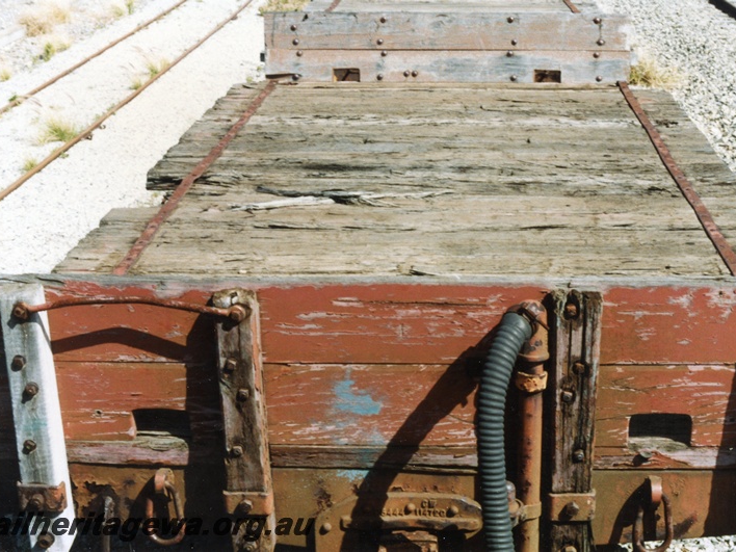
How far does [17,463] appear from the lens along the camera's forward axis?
109 inches

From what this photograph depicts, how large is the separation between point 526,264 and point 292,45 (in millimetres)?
3282

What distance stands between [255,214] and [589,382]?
4.31 ft

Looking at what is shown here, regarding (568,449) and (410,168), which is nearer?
(568,449)

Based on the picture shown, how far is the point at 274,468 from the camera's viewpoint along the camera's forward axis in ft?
8.95

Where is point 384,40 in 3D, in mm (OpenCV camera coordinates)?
(100, -1467, 5511)

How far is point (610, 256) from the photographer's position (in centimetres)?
272

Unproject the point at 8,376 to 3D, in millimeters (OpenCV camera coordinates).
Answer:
(-1046, 294, 2605)

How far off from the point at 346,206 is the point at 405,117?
3.51 feet

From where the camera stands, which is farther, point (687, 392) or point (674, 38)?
point (674, 38)

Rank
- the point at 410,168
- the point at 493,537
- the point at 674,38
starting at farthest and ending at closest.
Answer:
1. the point at 674,38
2. the point at 410,168
3. the point at 493,537

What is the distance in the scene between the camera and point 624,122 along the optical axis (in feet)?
13.1

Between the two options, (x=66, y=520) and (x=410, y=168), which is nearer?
(x=66, y=520)

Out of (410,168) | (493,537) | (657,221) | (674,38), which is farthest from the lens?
(674,38)

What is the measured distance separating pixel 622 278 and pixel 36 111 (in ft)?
35.7

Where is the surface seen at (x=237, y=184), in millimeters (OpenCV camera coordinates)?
(-494, -347, 3370)

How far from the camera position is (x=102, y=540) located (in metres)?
2.93

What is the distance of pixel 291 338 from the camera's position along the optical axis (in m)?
2.58

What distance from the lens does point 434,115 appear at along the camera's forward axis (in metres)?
4.17

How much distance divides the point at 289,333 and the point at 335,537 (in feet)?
2.21

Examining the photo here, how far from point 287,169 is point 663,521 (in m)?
1.88

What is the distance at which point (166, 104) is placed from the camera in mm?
12473

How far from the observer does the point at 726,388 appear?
2521 millimetres
